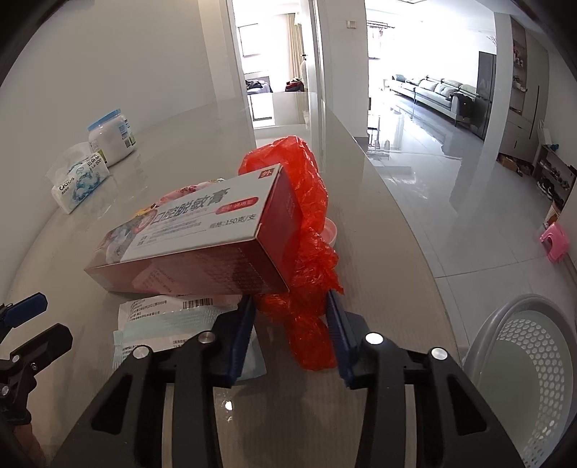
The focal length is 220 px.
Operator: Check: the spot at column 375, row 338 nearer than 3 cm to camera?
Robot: Nope
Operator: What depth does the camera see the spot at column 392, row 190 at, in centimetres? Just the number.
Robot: 149.7
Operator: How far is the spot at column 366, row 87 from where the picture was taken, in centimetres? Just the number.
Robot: 163.7
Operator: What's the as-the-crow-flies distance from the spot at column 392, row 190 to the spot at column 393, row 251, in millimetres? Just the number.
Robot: 1545
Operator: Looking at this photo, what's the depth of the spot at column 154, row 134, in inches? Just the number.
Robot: 24.0
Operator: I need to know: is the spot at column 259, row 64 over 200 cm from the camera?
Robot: Yep
